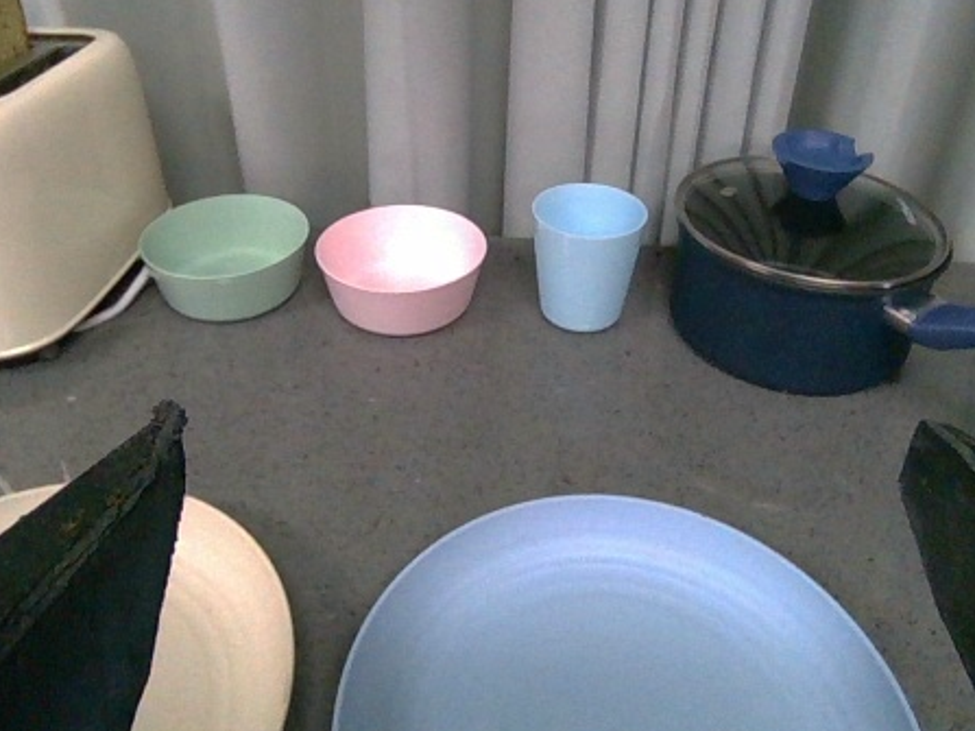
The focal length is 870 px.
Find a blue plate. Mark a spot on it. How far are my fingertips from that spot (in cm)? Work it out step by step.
Where the fingertips would meet: at (533, 446), depth ≈ 10.0 cm
Blue plate: at (627, 653), depth ≈ 37.7 cm
Forward = object depth - fingertip depth = 37.7 - 10.0 = 27.7 cm
Right of the fingertips ≈ 6.3 cm
Down from the fingertips ≈ 15.3 cm
Total distance = √(forward² + right² + down²) = √(27.7² + 6.3² + 15.3²) = 32.3 cm
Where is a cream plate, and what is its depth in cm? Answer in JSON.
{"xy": [238, 631], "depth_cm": 37.0}
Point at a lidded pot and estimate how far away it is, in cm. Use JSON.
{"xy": [810, 273], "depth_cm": 49.0}
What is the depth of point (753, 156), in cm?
61.9
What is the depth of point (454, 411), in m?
0.52
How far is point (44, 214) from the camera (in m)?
0.53
